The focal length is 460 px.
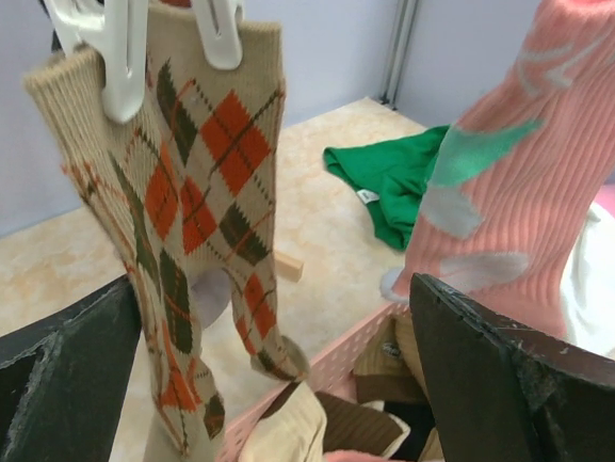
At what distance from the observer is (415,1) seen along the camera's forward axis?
845 millimetres

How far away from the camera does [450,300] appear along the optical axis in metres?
0.122

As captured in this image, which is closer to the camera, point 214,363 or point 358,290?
point 214,363

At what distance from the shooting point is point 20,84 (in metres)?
0.505

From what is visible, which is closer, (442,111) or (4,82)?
(4,82)

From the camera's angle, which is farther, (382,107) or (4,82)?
(382,107)

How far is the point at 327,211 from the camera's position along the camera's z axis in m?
0.651

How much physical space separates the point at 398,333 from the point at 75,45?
0.387 metres

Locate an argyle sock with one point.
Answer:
(190, 184)

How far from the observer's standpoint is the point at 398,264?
0.588 meters

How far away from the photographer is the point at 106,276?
0.528m

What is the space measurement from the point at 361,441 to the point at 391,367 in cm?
8.9

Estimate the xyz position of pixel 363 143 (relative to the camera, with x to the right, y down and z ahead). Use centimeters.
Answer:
(9.5, -15.0, 79.5)

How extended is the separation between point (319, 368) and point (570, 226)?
0.788ft

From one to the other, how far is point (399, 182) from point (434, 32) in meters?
0.385

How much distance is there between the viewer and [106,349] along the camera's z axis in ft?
0.373

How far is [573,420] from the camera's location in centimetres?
7.1

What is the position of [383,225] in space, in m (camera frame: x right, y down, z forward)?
(0.100, -0.007, 0.623)

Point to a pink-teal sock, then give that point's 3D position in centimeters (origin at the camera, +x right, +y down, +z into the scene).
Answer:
(531, 152), at (7.3, -2.6, 15.6)
